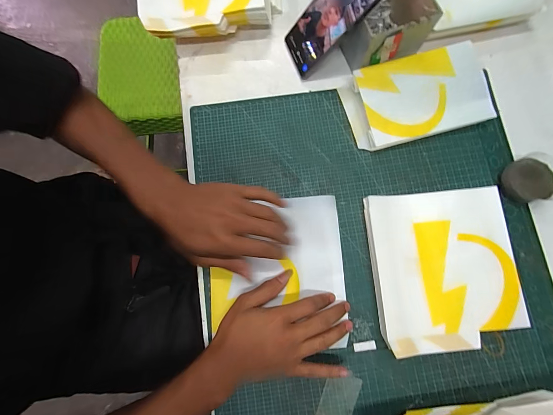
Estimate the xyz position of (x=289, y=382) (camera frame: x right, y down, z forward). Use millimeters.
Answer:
(16, 215, 331)

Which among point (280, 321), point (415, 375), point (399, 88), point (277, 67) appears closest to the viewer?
point (280, 321)

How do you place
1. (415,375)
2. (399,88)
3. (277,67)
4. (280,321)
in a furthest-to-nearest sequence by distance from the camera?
(277,67) → (399,88) → (415,375) → (280,321)

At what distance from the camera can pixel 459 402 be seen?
1.037 ft

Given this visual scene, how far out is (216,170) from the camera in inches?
15.10

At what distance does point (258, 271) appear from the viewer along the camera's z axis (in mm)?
353

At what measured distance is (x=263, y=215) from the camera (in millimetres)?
296

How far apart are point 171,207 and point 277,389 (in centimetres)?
25.3

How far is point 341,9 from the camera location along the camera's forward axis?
0.342 meters

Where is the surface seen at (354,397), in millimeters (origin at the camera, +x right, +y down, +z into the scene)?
(95, 229, 323)

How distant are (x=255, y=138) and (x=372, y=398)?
0.368 m

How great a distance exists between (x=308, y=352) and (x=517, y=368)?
266 mm

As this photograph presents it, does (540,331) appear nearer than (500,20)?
Yes

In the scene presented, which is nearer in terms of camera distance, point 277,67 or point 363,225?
point 363,225

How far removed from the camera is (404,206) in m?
0.352

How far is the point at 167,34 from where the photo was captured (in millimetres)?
388

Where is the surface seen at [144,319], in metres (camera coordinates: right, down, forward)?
(-0.206, 0.175, 0.423)

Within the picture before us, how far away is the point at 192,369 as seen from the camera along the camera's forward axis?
292 mm

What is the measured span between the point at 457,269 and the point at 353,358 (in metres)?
0.172

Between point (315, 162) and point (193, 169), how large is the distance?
174mm

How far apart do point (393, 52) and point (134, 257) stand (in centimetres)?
48.9

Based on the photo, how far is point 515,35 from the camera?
0.419 meters

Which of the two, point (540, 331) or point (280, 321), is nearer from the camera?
point (280, 321)
